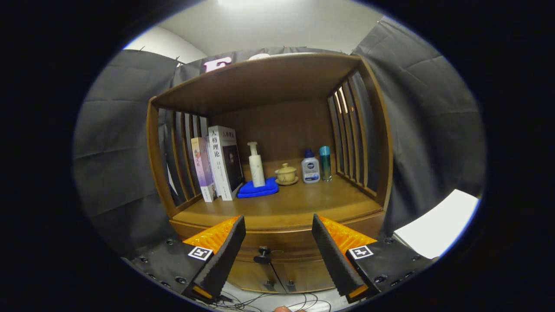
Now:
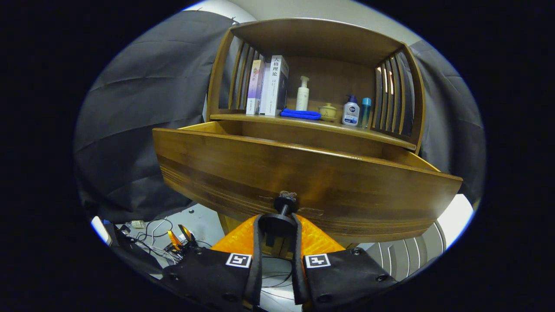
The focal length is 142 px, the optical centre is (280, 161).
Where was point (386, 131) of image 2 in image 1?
[351, 180]
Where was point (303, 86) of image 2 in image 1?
[253, 153]
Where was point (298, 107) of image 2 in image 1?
[254, 180]
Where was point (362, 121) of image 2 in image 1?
[324, 173]
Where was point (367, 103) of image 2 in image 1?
[325, 153]
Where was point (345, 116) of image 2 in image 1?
[305, 175]
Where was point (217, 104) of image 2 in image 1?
[173, 206]
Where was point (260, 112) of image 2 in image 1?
[218, 194]
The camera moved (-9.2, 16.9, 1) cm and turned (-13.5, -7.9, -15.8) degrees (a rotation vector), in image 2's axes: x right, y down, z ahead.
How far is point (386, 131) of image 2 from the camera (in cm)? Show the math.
In image 1: (351, 180)
Lens distortion: too large to triangulate
Depth ~ 38.2 cm
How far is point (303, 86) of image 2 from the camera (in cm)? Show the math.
In image 1: (253, 153)
Lens distortion: too large to triangulate
Depth ~ 47.2 cm
